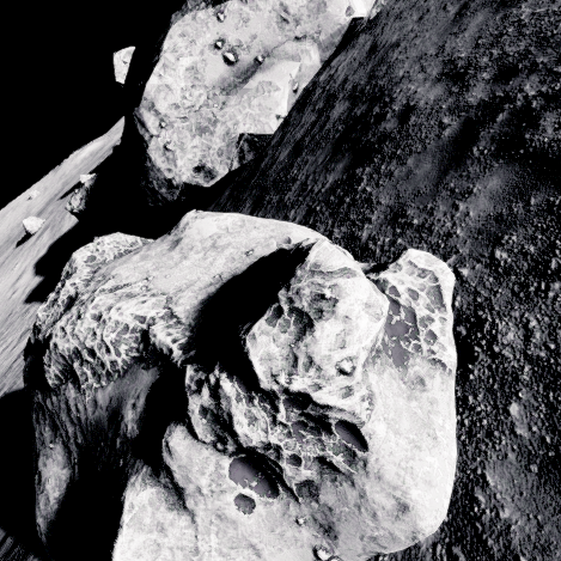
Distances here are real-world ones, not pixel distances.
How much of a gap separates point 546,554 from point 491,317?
66.8 inches

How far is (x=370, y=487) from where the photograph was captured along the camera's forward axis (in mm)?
2453

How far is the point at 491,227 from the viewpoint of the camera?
417cm

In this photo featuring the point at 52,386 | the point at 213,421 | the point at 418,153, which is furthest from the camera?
the point at 418,153

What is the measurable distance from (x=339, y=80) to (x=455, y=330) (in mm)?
12125

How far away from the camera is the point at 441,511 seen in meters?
2.43

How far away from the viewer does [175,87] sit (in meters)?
13.0

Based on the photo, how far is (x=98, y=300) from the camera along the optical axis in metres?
4.12

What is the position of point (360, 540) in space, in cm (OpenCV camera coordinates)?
(48, 160, 260)

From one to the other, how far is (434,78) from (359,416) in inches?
305

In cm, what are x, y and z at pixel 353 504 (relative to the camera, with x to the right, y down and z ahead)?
(43, 135, 252)

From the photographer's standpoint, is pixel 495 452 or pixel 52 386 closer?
pixel 495 452

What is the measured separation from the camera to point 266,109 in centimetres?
1305

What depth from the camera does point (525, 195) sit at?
412 cm

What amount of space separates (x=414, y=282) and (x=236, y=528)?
218 centimetres

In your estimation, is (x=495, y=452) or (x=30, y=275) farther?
(x=30, y=275)

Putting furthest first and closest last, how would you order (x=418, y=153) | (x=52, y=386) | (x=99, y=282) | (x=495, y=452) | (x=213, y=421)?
(x=418, y=153)
(x=99, y=282)
(x=52, y=386)
(x=495, y=452)
(x=213, y=421)

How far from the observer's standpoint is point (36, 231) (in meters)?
39.9

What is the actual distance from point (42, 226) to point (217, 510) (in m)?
46.4

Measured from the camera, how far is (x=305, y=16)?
1229 centimetres

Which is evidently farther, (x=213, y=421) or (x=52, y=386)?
(x=52, y=386)

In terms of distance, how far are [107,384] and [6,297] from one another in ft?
124

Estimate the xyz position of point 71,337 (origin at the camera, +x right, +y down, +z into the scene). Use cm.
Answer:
(-230, 61, 408)
